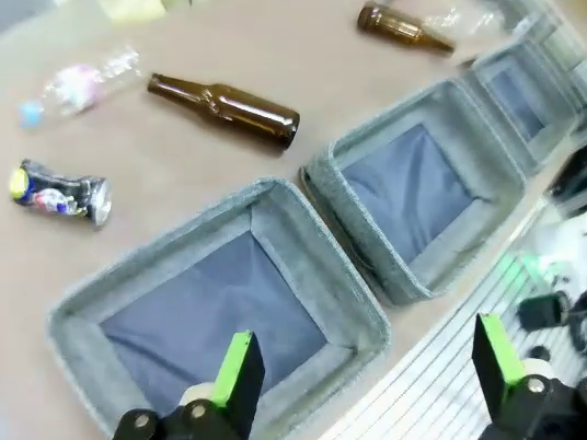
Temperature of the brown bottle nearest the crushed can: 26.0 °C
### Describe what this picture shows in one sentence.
A slightly blurry view from above a gripper with green-lined fingers shows a row of grey fabric bins on a tan surface, with brown glass bottles, clear plastic bottles and a crushed can lying beside them.

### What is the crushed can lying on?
The crushed can is lying on the tan surface.

### Which one's nearer, point (577,69) or point (229,285)?
point (229,285)

### Which is farther out, point (333,41) or point (428,254)?
point (333,41)

### For this image, determine the depth of the dark can @ (60,192). (in centimeters) Number only.
36.5

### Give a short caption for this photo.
Gripper over bins and scattered recyclables

### Between point (309,330) and point (342,165), which is at greater depth?
point (342,165)

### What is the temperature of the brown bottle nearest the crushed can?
The temperature of that brown bottle is 26.0 °C.

